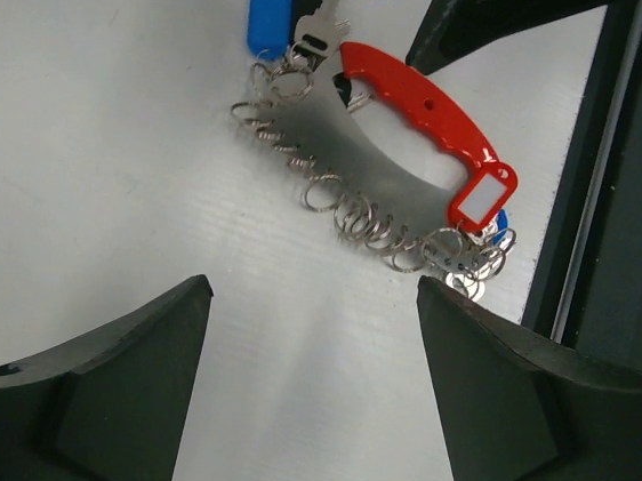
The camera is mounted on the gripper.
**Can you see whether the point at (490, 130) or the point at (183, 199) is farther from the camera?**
The point at (490, 130).

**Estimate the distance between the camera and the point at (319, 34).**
24.2 cm.

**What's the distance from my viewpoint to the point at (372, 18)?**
25.3 cm.

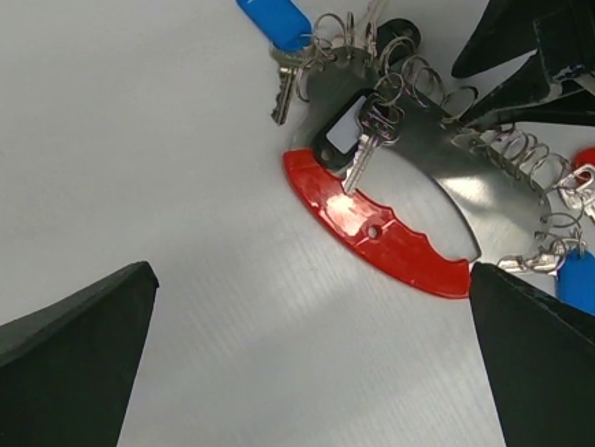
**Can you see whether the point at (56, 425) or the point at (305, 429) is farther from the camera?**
The point at (305, 429).

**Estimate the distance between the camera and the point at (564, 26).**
16.7 cm.

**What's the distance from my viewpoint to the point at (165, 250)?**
26.4 cm.

